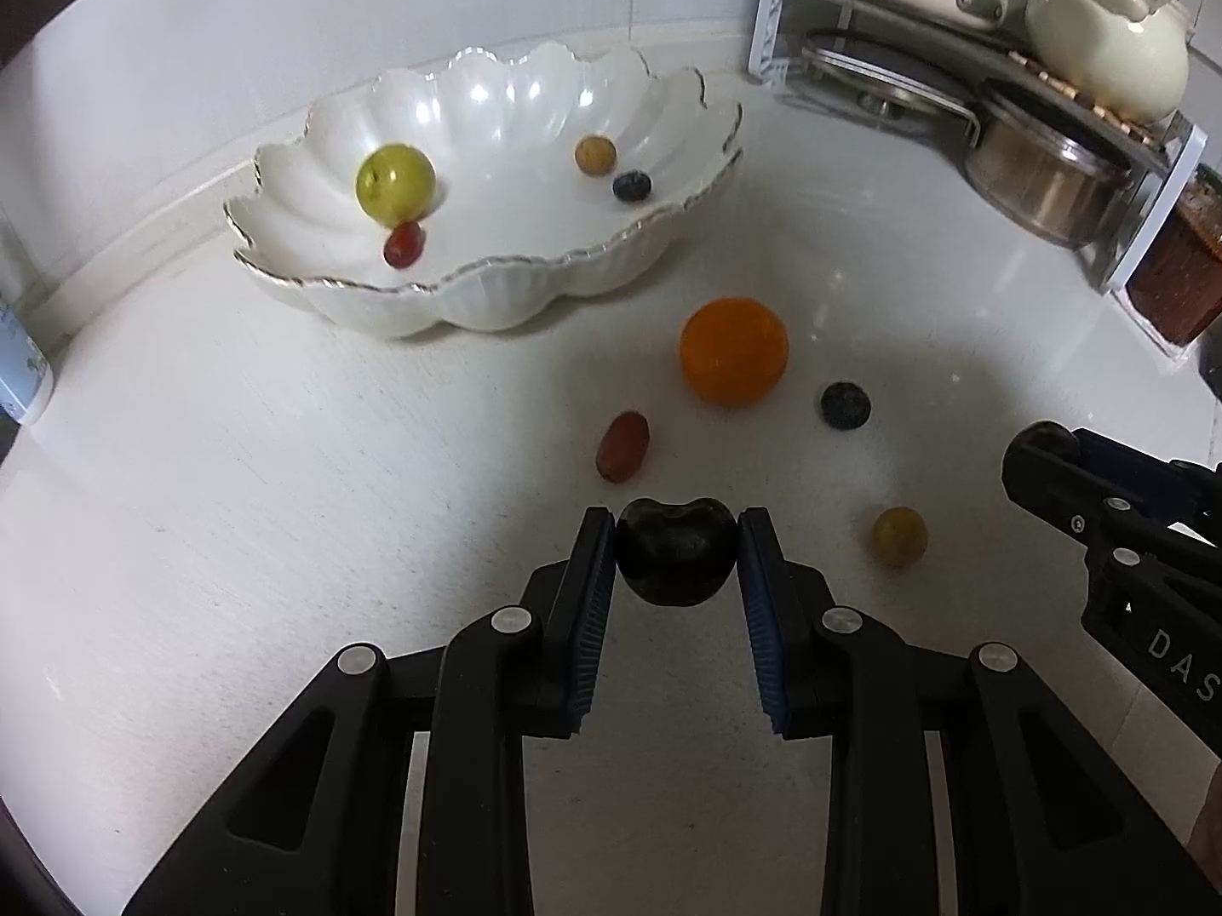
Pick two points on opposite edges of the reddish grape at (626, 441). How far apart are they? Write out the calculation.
Real span ≈ 2.9 cm
Edge pixels: (608, 481), (640, 413)
Span in pixels = √((640 − 608)² + (481 − 413)²) = 75 px
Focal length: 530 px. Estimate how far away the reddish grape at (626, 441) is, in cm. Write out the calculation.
Distance from the camera = focal length × real span / span in pixels = 530 × 2.9 / 75 = 20.5 cm
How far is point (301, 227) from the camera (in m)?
0.235
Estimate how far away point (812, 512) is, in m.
0.194
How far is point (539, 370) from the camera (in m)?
0.226
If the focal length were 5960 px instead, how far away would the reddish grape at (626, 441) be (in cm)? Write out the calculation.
Distance from the camera = focal length × real span / span in pixels = 5960 × 2.9 / 75 = 230.5 cm
